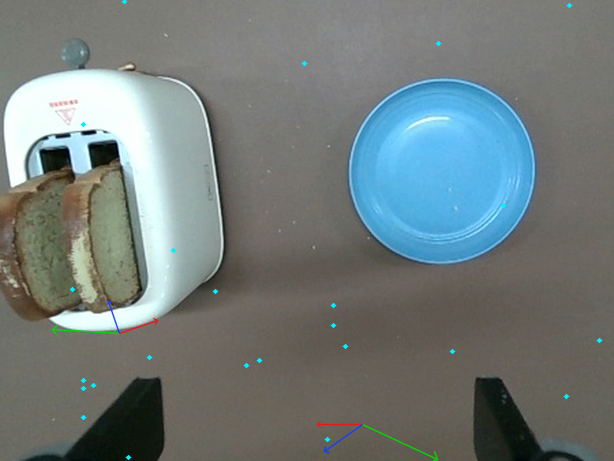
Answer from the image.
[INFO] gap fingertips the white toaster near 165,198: 32 cm
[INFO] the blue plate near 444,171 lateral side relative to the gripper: Right
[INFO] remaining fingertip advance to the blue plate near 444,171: 42 cm
